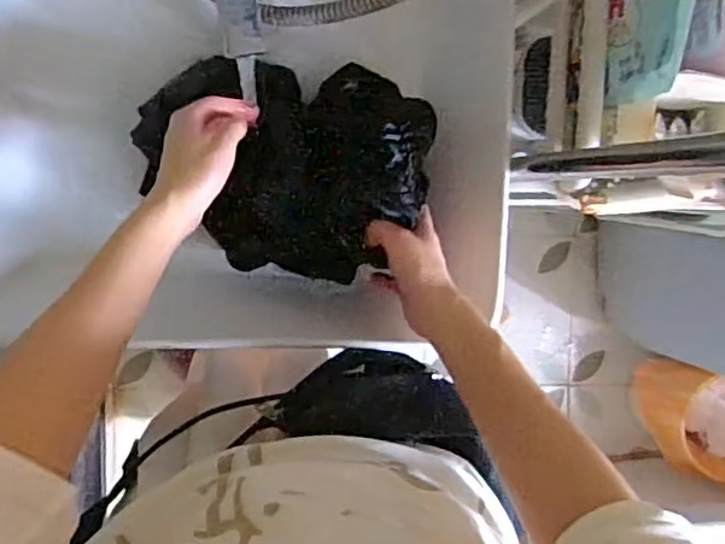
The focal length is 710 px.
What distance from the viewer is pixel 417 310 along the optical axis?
501 millimetres

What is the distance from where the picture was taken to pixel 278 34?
0.647m

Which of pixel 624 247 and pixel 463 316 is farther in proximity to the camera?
pixel 624 247

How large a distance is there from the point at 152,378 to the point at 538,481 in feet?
2.880

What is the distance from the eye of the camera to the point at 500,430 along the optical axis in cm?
44.7

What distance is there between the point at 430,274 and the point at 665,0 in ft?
0.746

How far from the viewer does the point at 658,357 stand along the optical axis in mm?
1146

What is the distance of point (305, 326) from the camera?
2.037 ft

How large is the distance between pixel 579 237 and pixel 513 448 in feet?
2.838

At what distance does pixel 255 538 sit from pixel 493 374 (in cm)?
18.1

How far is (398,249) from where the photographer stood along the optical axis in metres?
0.511

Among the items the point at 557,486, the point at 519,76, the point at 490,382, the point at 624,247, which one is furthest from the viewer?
the point at 624,247

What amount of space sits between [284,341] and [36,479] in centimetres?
32.8

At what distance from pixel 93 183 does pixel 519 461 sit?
432mm

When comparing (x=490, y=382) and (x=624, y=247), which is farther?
(x=624, y=247)

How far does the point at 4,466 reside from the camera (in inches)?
11.86

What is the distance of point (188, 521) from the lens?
0.397 meters

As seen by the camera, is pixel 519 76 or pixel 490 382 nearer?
pixel 490 382

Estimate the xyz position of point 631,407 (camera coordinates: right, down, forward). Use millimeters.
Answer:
(465, 234, 1246)

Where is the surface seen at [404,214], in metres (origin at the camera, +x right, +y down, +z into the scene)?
(0.031, -0.043, 0.527)

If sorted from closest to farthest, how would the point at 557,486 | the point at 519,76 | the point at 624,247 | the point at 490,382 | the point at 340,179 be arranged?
the point at 557,486 → the point at 490,382 → the point at 340,179 → the point at 519,76 → the point at 624,247

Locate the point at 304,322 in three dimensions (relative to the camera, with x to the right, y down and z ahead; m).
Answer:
(-0.051, 0.045, 0.621)

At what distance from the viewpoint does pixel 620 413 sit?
1.278 metres
